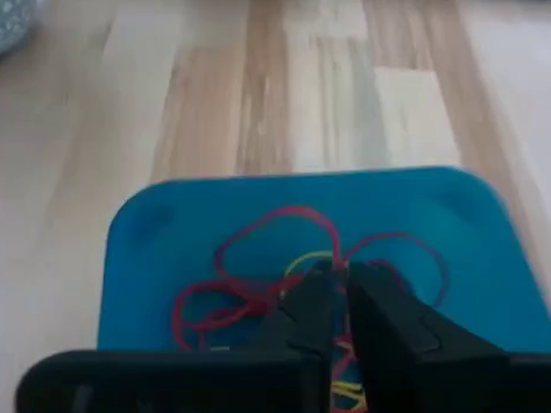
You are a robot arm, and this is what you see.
For the spot at (x=521, y=335) versus the spot at (x=334, y=392), the deeper object is the spot at (x=334, y=392).
The spot at (x=26, y=129) lies at a distance from the spot at (x=132, y=234) of about 139 millimetres.
The spot at (x=26, y=129) lies at roughly 212 millimetres from the camera.
The spot at (x=132, y=234) sits 118 millimetres from the camera.
From the camera's viewpoint, the farther of the spot at (x=167, y=269) and the spot at (x=525, y=257) is the spot at (x=167, y=269).
